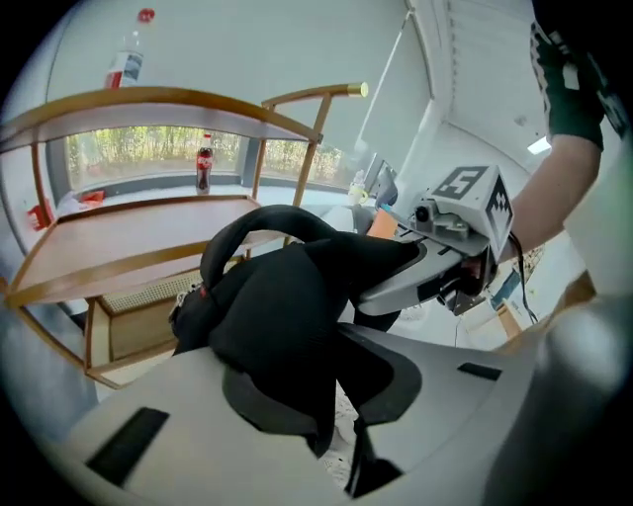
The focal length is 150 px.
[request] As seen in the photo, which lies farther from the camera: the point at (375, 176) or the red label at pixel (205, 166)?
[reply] point at (375, 176)
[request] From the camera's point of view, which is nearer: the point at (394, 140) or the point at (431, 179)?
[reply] point at (394, 140)
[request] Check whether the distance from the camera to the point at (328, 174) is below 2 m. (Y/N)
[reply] Y
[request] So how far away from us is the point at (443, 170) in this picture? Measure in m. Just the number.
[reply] 2.72
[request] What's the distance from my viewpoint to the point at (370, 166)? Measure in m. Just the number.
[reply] 1.82
